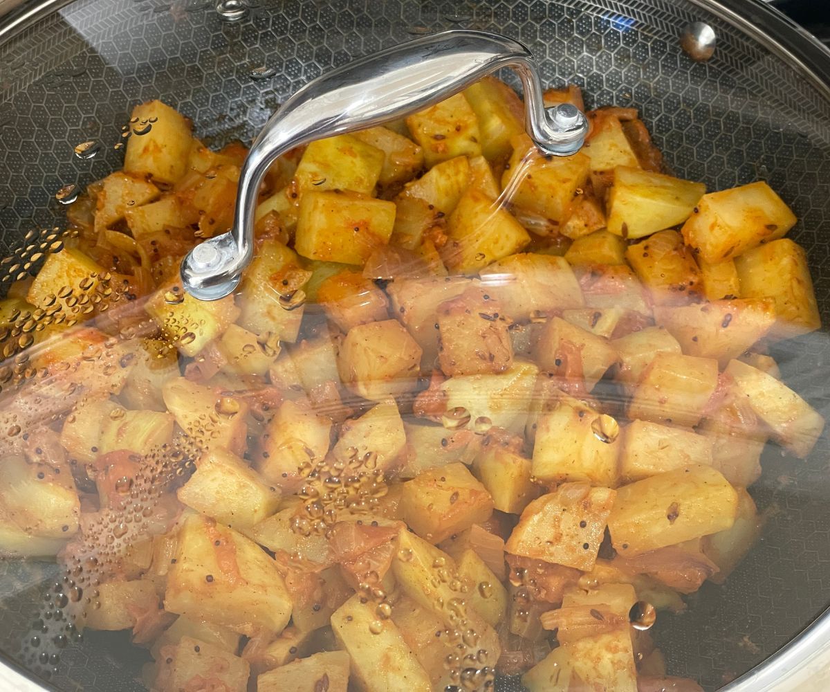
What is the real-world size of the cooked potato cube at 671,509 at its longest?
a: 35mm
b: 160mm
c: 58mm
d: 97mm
a
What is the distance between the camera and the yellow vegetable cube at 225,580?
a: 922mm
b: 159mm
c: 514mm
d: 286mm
d
